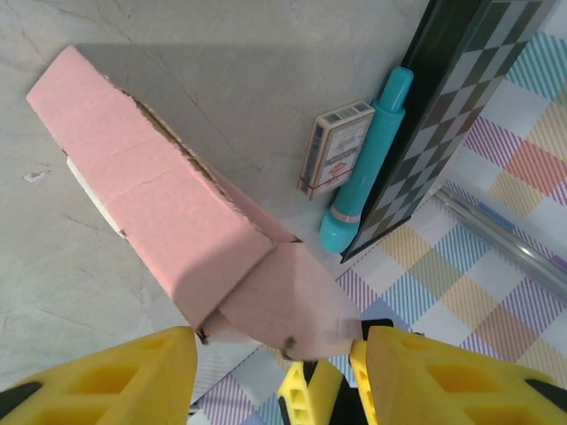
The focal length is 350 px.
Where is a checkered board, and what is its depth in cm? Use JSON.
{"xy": [494, 37], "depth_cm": 31.6}
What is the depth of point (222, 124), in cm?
22.9
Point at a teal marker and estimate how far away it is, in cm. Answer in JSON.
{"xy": [341, 220], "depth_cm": 41.3}
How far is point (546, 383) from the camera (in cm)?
6.2
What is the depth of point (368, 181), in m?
0.375
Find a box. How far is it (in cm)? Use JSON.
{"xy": [235, 272], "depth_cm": 8.7}
